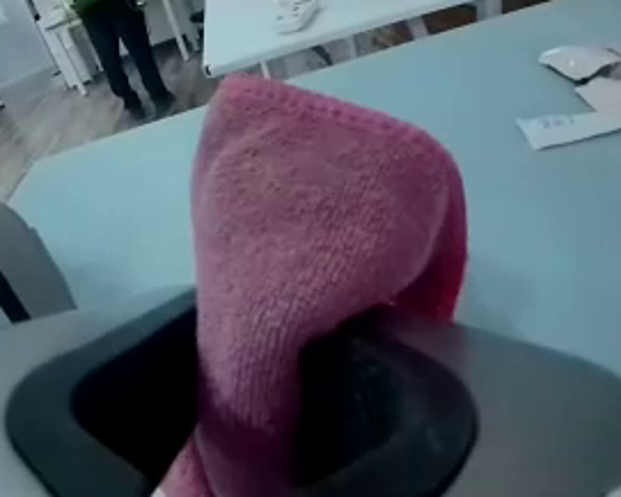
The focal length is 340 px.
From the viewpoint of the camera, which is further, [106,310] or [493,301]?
[493,301]

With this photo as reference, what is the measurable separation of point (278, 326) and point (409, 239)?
3.6cm

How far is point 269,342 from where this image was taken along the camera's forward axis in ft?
0.252

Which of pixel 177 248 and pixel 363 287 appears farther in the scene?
pixel 177 248

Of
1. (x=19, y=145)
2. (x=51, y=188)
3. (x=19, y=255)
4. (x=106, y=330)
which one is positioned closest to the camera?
(x=106, y=330)

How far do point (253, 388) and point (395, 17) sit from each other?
496 mm

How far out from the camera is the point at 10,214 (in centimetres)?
10.3

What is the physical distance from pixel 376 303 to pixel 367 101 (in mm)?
202

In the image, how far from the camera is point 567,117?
0.187 m

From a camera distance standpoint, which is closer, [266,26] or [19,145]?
[266,26]

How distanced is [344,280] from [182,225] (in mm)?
148

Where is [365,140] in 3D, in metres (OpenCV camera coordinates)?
(0.015, -0.027, 0.088)

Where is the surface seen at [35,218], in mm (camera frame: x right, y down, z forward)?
(-216, -8, 229)

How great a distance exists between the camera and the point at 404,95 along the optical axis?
0.797 ft

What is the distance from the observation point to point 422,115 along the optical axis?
8.73 inches

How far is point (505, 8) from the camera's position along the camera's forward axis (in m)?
0.466

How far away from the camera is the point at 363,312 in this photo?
86 mm

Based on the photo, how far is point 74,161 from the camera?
0.908ft

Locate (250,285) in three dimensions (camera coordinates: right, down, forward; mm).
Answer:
(-13, 9, 81)

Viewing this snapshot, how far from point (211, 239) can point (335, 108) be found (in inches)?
1.93

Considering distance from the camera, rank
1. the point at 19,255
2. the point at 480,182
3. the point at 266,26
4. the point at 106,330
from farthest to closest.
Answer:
the point at 266,26 → the point at 480,182 → the point at 19,255 → the point at 106,330

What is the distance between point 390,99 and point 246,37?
0.321 m

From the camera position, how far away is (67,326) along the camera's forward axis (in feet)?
0.229
